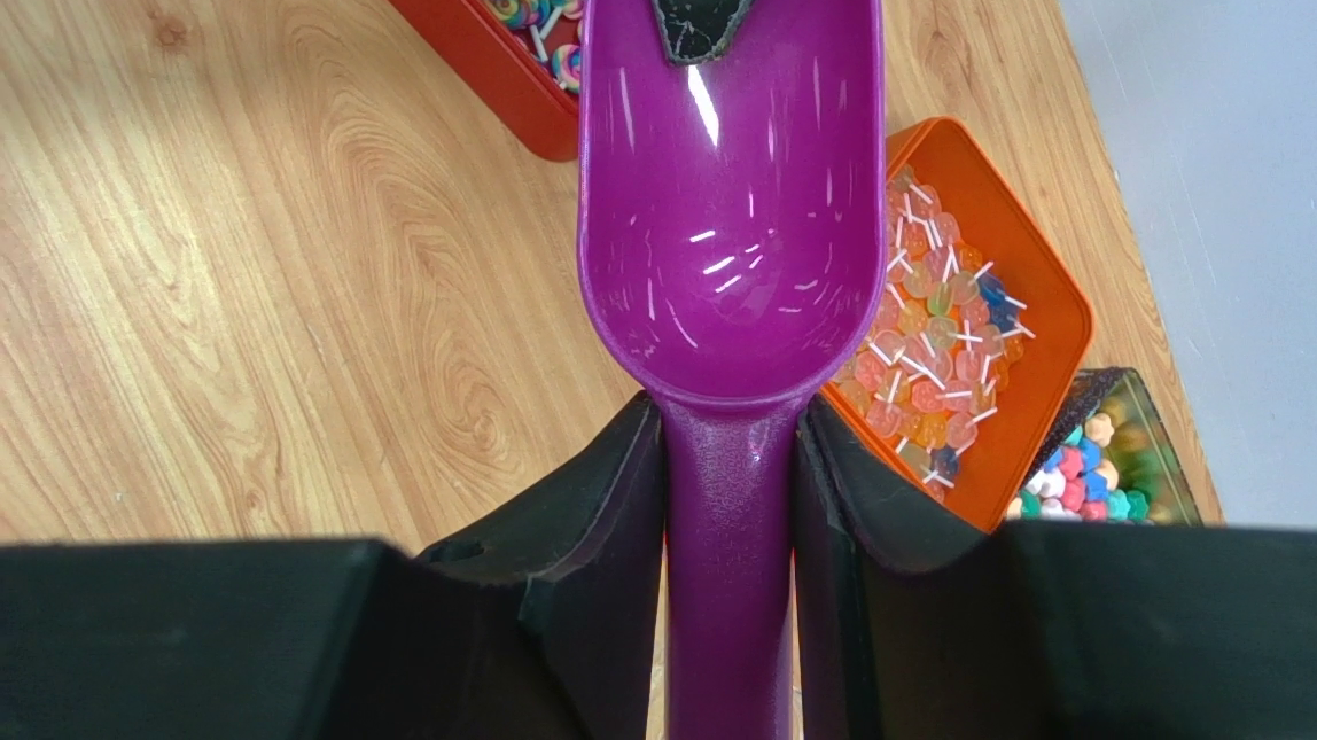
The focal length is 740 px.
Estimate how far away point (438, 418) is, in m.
0.326
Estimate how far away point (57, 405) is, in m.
0.262
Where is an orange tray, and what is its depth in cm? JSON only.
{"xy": [1043, 266], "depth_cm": 47.7}
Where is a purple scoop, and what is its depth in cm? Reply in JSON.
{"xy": [724, 224], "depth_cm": 15.1}
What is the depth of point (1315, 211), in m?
0.509
